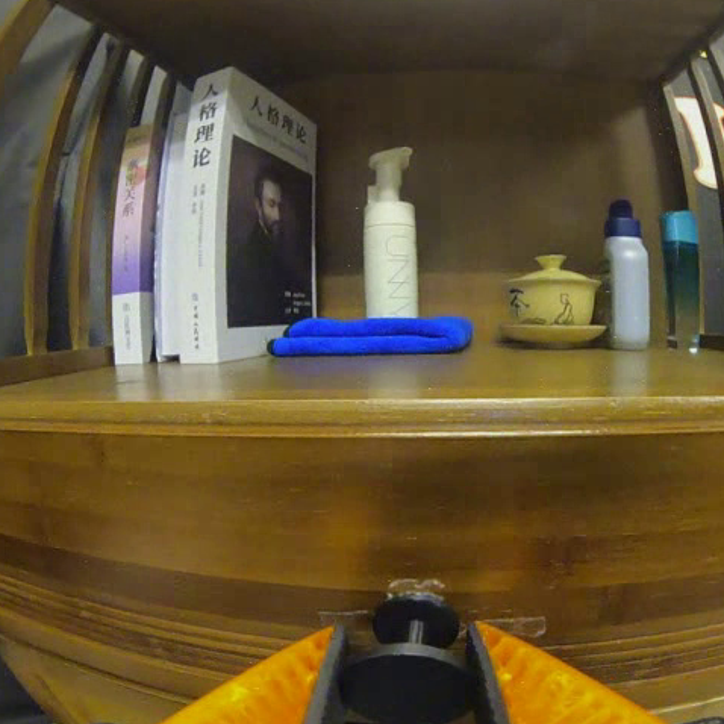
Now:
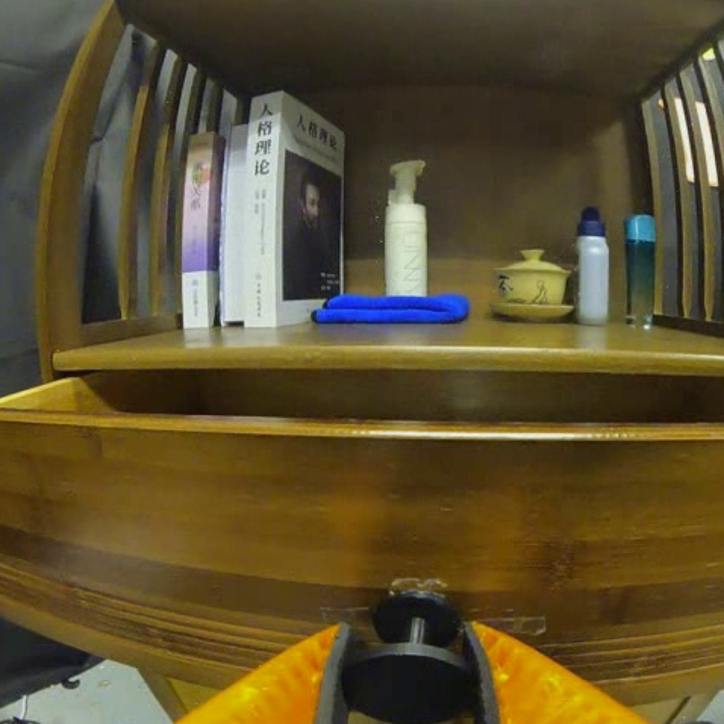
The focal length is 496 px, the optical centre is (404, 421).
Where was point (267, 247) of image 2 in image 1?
[206, 258]
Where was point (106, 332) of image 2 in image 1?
[6, 372]
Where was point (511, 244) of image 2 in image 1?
[522, 251]
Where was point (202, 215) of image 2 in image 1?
[135, 223]
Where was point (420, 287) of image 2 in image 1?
[409, 306]
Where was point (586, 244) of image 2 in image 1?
[619, 247]
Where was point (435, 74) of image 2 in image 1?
[422, 56]
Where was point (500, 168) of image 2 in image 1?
[504, 162]
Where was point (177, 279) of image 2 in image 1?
[108, 303]
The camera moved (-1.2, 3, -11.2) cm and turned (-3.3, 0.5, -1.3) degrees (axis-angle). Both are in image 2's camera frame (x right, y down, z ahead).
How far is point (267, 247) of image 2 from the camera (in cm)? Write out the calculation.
In image 1: (206, 258)
Lens distortion: too large to triangulate
Depth ≈ 40.3 cm
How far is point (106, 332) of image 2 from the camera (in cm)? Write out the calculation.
In image 1: (6, 372)
Lens distortion: too large to triangulate
Depth ≈ 34.0 cm
